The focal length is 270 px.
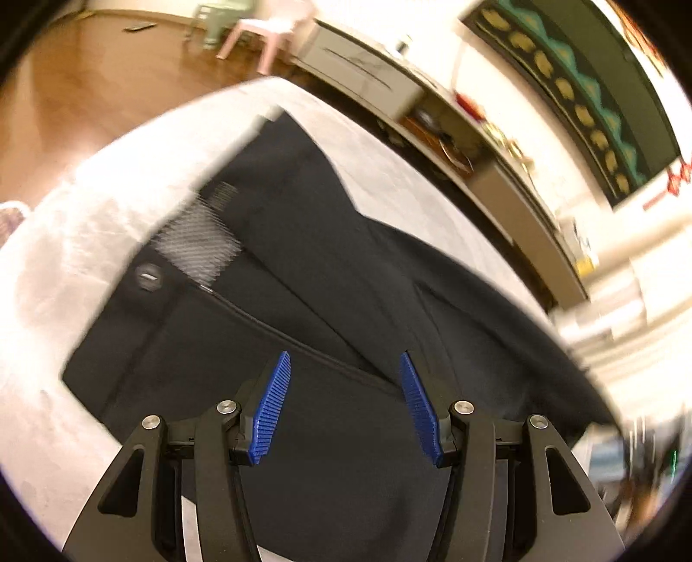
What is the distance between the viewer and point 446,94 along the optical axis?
1051 millimetres

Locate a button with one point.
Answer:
(150, 274)

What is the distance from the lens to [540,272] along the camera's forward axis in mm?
1364

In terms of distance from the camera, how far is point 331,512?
14.9 centimetres

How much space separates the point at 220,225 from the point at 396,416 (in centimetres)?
22.1

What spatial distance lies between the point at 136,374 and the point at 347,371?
0.529 feet

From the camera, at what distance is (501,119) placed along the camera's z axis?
3.754ft

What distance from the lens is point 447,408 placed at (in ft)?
0.243

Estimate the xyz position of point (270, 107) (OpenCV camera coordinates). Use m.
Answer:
(-0.104, -0.261, 0.315)

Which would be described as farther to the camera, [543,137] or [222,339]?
[543,137]

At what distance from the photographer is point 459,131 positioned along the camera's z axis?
1233mm

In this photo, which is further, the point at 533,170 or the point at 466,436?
the point at 533,170

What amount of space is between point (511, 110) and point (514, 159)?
311 mm

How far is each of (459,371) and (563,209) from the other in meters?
1.856

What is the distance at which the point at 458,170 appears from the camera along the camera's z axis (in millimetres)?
1255

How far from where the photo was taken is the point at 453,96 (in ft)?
3.728

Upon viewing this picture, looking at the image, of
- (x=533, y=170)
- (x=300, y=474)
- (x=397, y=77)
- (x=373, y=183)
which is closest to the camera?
(x=300, y=474)

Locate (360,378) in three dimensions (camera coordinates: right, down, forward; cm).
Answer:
(1.4, 7.5, 20.9)
